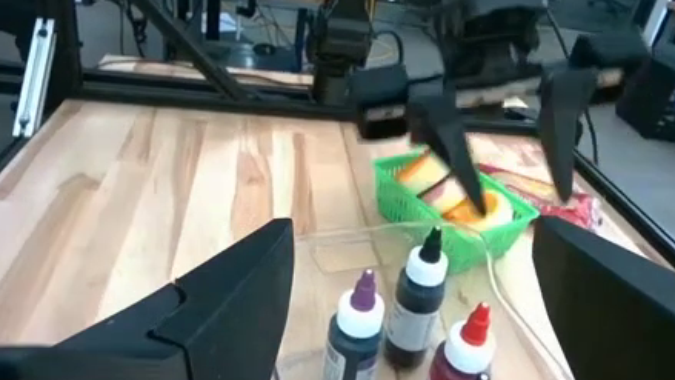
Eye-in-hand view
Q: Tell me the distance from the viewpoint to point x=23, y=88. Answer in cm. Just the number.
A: 61.1
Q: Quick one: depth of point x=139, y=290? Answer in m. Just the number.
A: 0.426
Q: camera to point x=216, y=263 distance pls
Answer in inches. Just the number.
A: 3.3
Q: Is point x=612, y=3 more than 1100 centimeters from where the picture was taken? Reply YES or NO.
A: NO.
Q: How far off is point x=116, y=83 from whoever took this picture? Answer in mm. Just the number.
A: 723
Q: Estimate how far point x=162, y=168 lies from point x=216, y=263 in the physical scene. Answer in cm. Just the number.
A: 53.1
